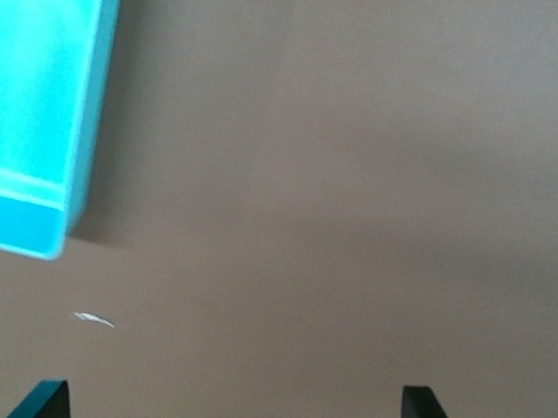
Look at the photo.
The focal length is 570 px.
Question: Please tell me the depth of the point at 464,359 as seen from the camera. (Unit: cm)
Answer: 66.9 cm

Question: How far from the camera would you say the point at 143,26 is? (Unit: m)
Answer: 0.541 m

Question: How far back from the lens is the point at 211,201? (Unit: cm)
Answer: 59.7 cm

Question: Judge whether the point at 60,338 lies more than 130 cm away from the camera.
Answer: No

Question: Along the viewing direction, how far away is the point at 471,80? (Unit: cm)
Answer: 57.1 cm

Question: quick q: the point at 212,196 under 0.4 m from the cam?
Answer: No

